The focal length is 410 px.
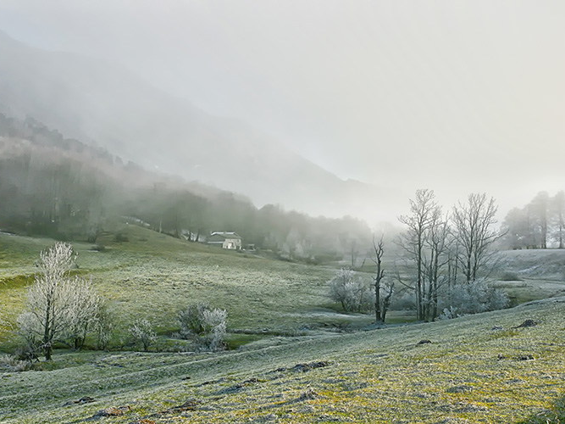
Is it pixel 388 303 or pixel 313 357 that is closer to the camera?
pixel 313 357

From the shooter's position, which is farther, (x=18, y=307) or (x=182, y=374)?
(x=18, y=307)

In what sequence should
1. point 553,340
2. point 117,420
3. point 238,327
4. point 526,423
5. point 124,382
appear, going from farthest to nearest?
point 238,327, point 124,382, point 553,340, point 117,420, point 526,423

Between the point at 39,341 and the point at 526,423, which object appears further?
the point at 39,341

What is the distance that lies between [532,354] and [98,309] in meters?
51.5

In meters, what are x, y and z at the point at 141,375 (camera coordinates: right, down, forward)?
(-10.51, 12.13, 30.37)

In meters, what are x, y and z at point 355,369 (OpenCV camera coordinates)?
(3.35, 7.25, 18.98)

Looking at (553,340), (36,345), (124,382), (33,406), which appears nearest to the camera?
(553,340)

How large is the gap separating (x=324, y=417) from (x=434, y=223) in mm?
66894

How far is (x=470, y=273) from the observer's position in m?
74.0

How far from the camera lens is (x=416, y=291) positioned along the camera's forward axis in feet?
224

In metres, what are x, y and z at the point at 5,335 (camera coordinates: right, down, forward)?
(-36.54, 16.28, 53.69)

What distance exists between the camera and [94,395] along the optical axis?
24421 millimetres

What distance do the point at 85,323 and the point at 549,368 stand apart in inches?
1981

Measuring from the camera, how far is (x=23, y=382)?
97.9 feet

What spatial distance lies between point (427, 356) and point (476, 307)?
45794 millimetres

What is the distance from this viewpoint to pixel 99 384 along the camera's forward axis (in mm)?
28323

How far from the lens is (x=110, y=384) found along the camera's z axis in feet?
92.6

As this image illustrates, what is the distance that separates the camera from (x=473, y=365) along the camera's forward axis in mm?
16335

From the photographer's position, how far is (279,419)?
11098 millimetres

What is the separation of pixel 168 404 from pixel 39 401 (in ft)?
44.2

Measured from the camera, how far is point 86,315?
161ft

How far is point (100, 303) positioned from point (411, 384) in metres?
52.8
